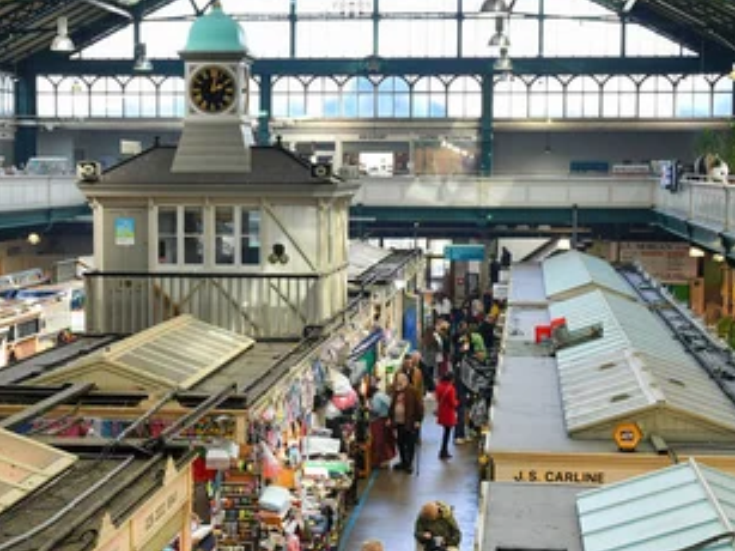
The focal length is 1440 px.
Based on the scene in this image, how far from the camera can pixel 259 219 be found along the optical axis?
19070 millimetres

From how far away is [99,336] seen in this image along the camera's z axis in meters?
18.3

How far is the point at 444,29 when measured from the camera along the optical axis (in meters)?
51.8

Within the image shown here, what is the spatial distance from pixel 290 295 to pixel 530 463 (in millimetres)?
9194

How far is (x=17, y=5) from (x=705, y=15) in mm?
21639

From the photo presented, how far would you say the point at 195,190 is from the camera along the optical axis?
19.0m

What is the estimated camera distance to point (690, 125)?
51391mm

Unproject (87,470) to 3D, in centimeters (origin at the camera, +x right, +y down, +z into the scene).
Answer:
(-177, 123, 905)

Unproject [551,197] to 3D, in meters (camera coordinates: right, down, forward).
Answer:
(4.98, -2.10, 38.99)

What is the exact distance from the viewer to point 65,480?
8700 mm

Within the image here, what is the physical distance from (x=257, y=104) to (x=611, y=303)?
34963 mm

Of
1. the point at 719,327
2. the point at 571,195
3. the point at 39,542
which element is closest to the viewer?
the point at 39,542

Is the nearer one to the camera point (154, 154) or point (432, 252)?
point (154, 154)

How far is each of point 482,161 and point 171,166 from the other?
111ft

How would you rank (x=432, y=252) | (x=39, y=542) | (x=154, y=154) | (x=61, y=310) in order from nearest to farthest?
(x=39, y=542), (x=154, y=154), (x=61, y=310), (x=432, y=252)

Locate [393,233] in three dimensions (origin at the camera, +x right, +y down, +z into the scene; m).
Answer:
(0.81, -1.28, 44.15)

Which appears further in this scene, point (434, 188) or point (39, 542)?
point (434, 188)

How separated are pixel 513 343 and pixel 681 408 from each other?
6763mm

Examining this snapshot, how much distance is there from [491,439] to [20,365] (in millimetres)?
6300

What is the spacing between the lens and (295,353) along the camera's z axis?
642 inches

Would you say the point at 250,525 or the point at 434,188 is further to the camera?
the point at 434,188

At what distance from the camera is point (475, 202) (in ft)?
129

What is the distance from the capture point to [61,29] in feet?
111
